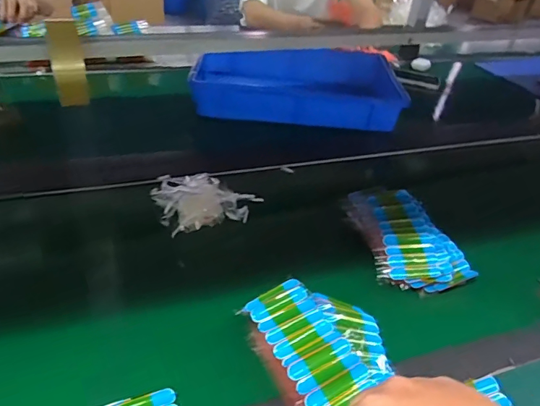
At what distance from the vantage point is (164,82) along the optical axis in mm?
1215

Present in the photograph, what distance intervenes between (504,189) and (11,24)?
1.292m

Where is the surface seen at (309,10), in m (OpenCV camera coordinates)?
(0.146, -0.706, 1.656)

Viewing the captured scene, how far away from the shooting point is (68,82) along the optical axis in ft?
2.035

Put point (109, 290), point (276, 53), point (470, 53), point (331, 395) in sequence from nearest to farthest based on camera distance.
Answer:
point (331, 395)
point (109, 290)
point (276, 53)
point (470, 53)

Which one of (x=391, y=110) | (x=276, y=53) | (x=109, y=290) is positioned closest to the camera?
(x=109, y=290)

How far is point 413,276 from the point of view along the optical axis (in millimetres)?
553

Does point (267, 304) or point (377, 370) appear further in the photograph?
point (267, 304)

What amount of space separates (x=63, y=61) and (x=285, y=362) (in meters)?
0.496

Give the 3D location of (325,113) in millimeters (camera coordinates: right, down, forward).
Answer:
(112, -179, 905)

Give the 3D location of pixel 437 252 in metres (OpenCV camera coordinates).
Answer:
(0.214, 0.064, 0.566)

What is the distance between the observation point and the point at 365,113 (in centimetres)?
90.0

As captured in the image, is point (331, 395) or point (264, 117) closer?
point (331, 395)

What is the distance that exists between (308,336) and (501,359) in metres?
0.232

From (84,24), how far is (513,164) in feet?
3.553

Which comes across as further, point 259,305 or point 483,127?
point 483,127

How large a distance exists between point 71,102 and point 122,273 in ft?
1.068

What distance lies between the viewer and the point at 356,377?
1.259 feet

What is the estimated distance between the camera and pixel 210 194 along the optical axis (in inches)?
23.91

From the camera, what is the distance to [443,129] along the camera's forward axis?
1.529m

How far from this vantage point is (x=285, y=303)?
450 millimetres

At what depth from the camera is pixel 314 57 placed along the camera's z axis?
106.7 centimetres

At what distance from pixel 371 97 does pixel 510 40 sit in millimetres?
983
